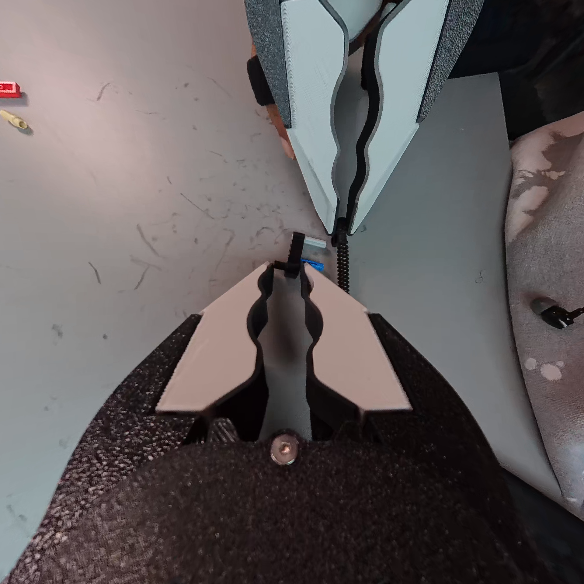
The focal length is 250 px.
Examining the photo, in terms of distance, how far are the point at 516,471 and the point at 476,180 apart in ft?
0.701

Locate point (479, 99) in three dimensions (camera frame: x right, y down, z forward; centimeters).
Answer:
(16.9, -17.3, 22.0)

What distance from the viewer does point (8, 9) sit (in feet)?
0.533

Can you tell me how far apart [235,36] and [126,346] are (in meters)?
0.240

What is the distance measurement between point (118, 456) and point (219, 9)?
0.959 ft

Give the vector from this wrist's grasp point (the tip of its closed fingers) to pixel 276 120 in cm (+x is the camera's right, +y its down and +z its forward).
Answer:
(-0.9, -8.9, -0.5)

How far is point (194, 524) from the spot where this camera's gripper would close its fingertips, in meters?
0.124

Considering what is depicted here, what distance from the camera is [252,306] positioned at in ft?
0.325

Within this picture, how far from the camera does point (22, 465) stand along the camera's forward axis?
118 millimetres

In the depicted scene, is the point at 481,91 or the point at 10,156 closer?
the point at 10,156

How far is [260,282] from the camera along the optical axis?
11.8cm

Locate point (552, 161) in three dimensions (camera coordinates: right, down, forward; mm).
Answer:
(212, -106, 199)

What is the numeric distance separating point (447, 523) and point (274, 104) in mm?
183

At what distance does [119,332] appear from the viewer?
13.7cm

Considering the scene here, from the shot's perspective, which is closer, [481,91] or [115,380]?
[115,380]

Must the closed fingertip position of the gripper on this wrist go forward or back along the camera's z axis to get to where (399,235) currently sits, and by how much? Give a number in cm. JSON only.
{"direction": "forward", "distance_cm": 2.7}

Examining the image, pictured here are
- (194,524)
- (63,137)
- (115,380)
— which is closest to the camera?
(194,524)

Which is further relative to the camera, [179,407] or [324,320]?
[324,320]

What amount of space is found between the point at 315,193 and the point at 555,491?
248mm

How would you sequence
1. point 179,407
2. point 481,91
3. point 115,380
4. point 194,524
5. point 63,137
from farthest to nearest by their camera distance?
point 481,91
point 63,137
point 115,380
point 179,407
point 194,524

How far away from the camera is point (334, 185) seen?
13.5 centimetres

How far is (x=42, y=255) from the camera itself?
0.452 feet

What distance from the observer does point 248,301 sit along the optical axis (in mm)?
102

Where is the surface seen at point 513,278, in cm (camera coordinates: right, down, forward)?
(16.3, -1.0, 18.0)

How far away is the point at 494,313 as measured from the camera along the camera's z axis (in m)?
0.180

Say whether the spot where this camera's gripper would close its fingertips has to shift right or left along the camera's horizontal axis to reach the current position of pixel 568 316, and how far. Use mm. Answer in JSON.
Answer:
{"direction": "right", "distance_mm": 164}

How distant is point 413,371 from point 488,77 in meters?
0.308
